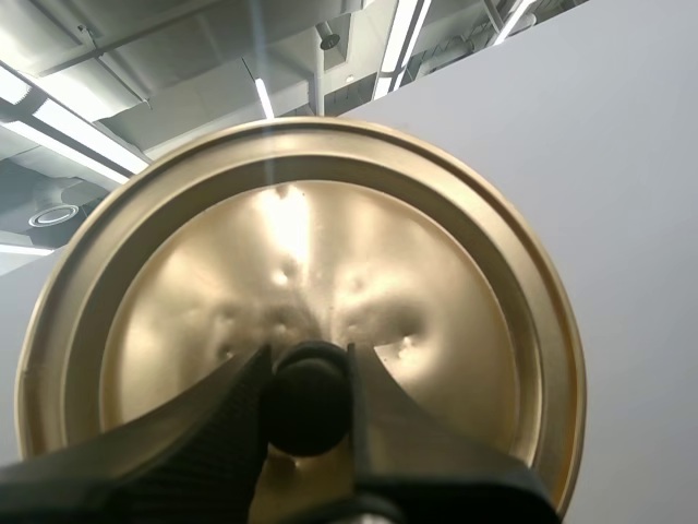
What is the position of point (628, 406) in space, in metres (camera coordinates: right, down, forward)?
(0.188, 0.104, 0.289)

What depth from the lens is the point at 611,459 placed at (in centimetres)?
28.3

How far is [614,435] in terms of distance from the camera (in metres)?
0.286

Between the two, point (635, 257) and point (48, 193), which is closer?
point (635, 257)

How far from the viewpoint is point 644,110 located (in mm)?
314

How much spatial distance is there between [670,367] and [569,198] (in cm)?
13.5

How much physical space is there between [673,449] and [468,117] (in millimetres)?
268

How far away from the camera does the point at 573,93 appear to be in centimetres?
31.9

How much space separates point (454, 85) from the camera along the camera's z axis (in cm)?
32.2

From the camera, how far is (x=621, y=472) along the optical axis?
0.927 ft

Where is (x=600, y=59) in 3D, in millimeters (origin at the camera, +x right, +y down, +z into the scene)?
(188, -150, 322)

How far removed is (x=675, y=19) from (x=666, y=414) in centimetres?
29.4

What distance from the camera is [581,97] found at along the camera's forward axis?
1.045 feet

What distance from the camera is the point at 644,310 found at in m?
0.296

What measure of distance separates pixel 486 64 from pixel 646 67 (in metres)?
0.119

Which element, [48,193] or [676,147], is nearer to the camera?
[676,147]
